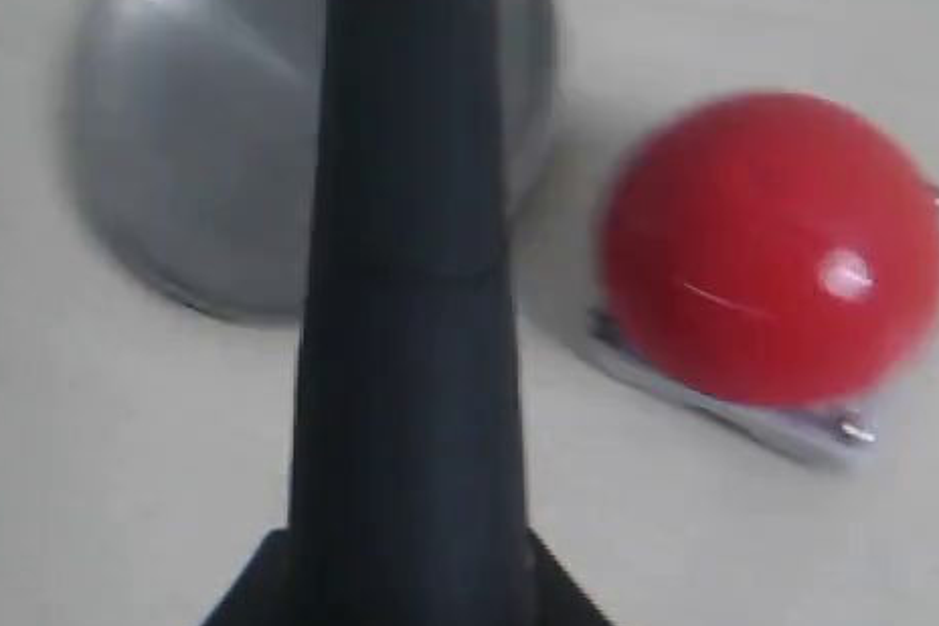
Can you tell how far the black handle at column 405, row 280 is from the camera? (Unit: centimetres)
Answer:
approx. 9.1 centimetres
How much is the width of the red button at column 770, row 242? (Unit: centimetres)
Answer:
approx. 9.1 centimetres
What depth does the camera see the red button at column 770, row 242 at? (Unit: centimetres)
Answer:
approx. 25.3 centimetres
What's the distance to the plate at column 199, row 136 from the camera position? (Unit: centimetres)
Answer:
approx. 41.0 centimetres
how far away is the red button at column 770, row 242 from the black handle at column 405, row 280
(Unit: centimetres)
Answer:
approx. 18.9 centimetres
